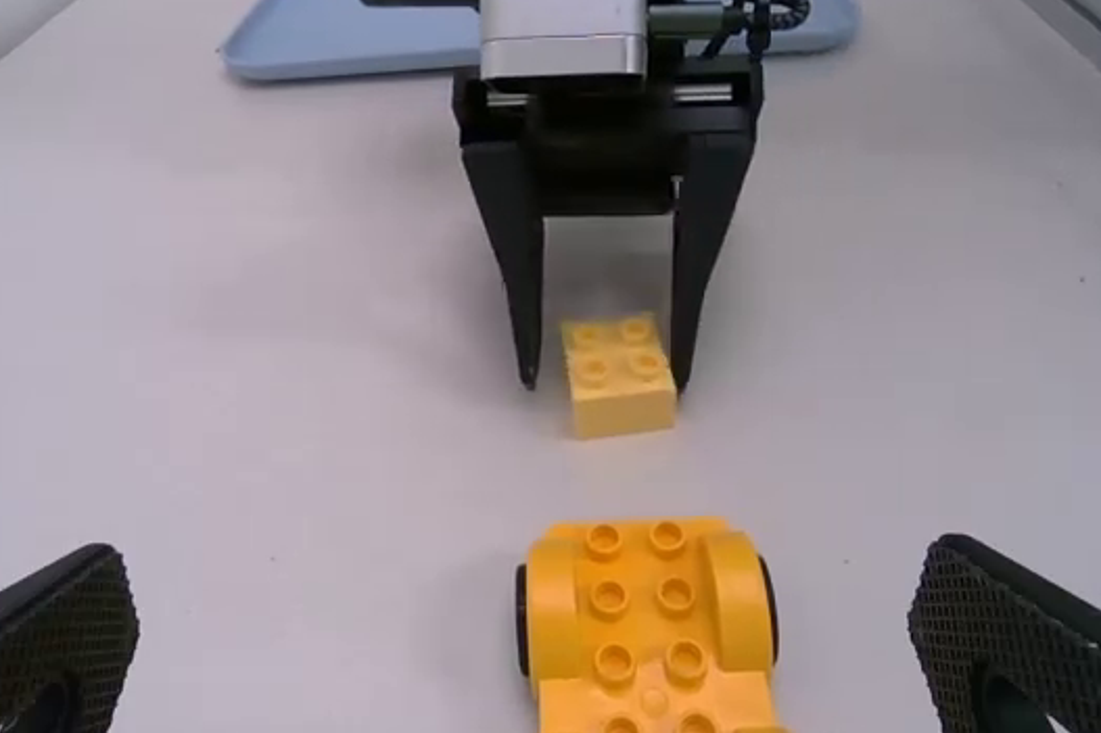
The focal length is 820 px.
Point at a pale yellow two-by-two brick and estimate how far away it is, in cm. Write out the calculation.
Pixel: (621, 387)
Edges: (613, 319), (626, 433)
Size in the image = sqrt((626 - 613)^2 + (433 - 319)^2) = 115 px
Real size ≈ 3.9 cm
Depth = focal length * real size / size in the image = 820 * 3.9 / 115 = 27.8 cm
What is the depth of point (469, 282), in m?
0.328
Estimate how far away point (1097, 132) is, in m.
0.377
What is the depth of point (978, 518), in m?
0.229
